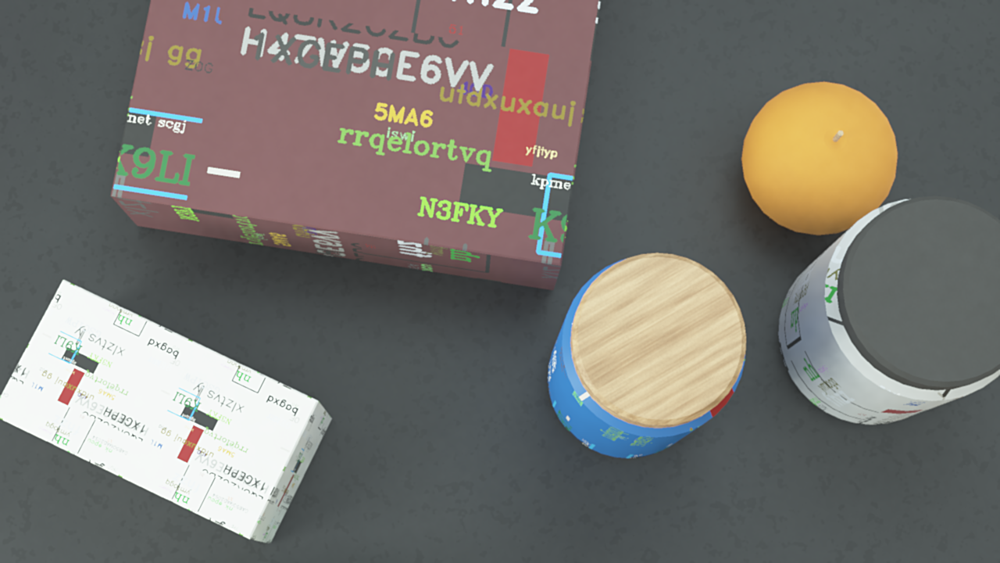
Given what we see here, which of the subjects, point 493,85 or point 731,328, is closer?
point 731,328

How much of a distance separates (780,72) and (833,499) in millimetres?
212

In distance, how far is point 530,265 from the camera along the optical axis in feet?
2.348

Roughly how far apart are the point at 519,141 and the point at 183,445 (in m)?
0.200

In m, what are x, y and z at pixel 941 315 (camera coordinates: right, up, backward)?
(0.179, -0.014, -0.642)

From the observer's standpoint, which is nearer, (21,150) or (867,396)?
(867,396)

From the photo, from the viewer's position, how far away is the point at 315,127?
2.345 feet

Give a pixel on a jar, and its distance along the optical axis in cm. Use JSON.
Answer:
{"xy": [898, 312], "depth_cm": 64.1}

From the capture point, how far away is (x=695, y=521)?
74.6 centimetres

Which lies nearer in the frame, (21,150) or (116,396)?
(116,396)

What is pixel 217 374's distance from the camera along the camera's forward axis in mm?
680

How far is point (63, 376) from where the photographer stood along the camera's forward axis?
0.678 meters

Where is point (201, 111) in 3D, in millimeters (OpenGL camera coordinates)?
(-135, 77, -715)

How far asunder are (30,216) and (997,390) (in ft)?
1.555

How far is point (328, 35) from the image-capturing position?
723 mm

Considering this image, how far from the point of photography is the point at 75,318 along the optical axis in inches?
26.90

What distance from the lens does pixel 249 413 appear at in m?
0.677

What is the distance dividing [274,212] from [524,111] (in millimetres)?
122
